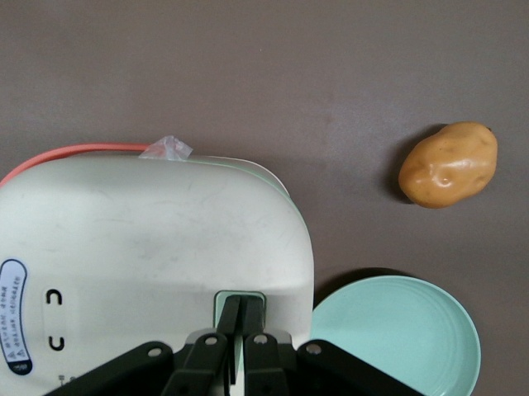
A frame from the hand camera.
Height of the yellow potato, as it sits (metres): 0.054
